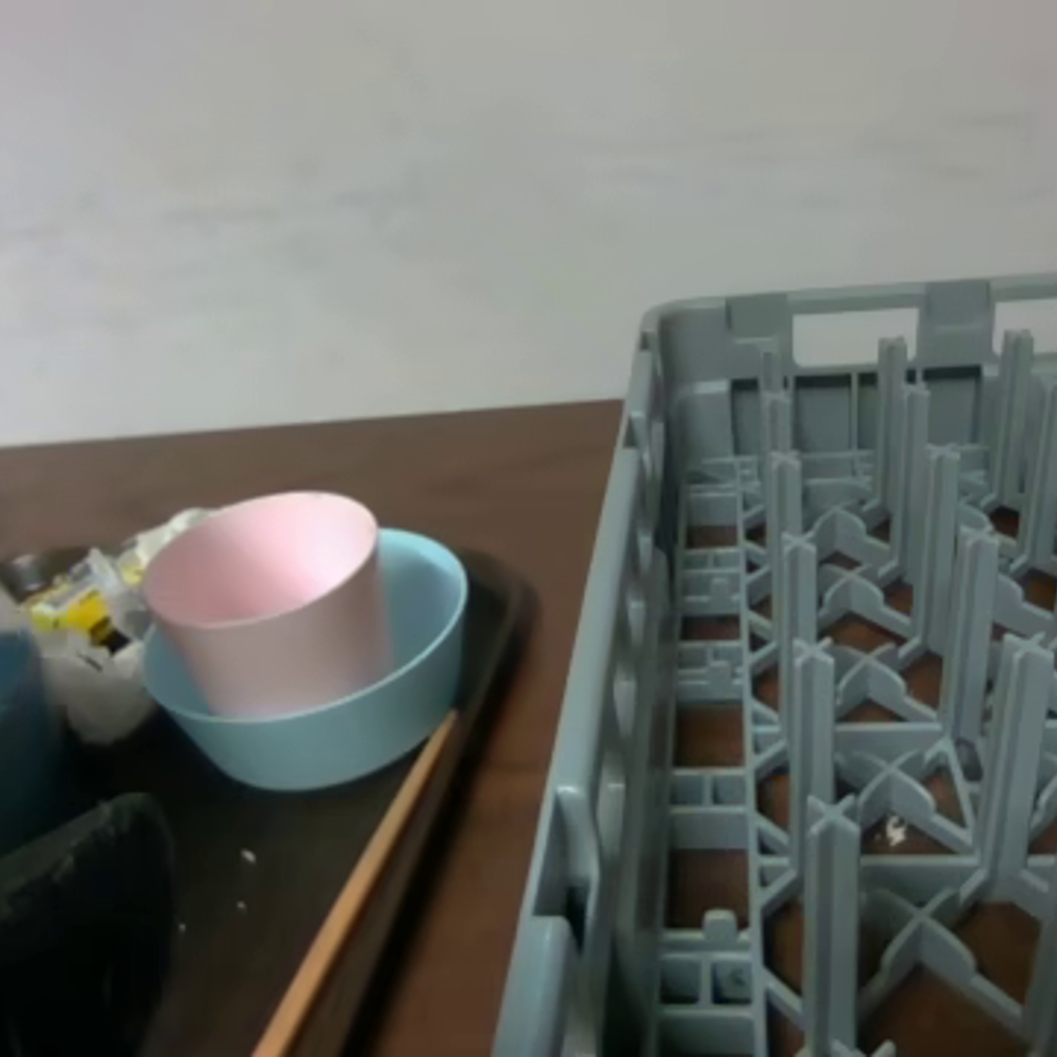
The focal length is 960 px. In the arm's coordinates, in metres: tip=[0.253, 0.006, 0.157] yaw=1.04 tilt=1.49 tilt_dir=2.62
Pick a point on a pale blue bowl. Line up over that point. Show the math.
Pale blue bowl: at (321, 747)
Where the gripper would land: below the picture
Gap right in the picture: about -0.117 m
Gap up in the picture: about 0.170 m
Picture right, in the arm's axes = (cos(yaw), sin(yaw)) = (cos(1.04), sin(1.04)) = (0.506, 0.862)
Picture up, in the arm's axes = (-sin(yaw), cos(yaw)) = (-0.862, 0.506)
Move = gap right * picture right + gap up * picture up = -0.117 * (0.506, 0.862) + 0.170 * (-0.862, 0.506) = (-0.206, -0.015) m
Goal = tip + move = (0.253, 0.006) + (-0.206, -0.015) = (0.047, -0.009) m
Length of the move = sqrt((-0.206)^2 + (-0.015)^2) = 0.207 m
Already lined up (within 0.02 m)? 0.207 >= 0.02, so no
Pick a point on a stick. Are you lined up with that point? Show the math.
Stick: at (309, 982)
Where the gripper would land: below the picture
Gap right in the picture: about -0.108 m
Gap up in the picture: about 0.103 m
Picture right, in the arm's axes = (cos(yaw), sin(yaw)) = (cos(1.04), sin(1.04)) = (0.506, 0.862)
Picture up, in the arm's axes = (-sin(yaw), cos(yaw)) = (-0.862, 0.506)
Move = gap right * picture right + gap up * picture up = -0.108 * (0.506, 0.862) + 0.103 * (-0.862, 0.506) = (-0.143, -0.041) m
Goal = tip + move = (0.253, 0.006) + (-0.143, -0.041) = (0.110, -0.035) m
Length of the move = sqrt((-0.143)^2 + (-0.041)^2) = 0.149 m
Lined up (within 0.02 m)? 0.149 >= 0.02, so no
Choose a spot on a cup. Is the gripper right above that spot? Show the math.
Cup: at (262, 585)
Where the gripper would land: below the picture
Gap right in the picture: about -0.144 m
Gap up in the picture: about 0.219 m
Picture right, in the arm's axes = (cos(yaw), sin(yaw)) = (cos(1.04), sin(1.04)) = (0.506, 0.862)
Picture up, in the arm's axes = (-sin(yaw), cos(yaw)) = (-0.862, 0.506)
Move = gap right * picture right + gap up * picture up = -0.144 * (0.506, 0.862) + 0.219 * (-0.862, 0.506) = (-0.262, -0.013) m
Goal = tip + move = (0.253, 0.006) + (-0.262, -0.013) = (-0.009, -0.007) m
Length of the move = sqrt((-0.262)^2 + (-0.013)^2) = 0.262 m
Lined up (within 0.02 m)? 0.262 >= 0.02, so no
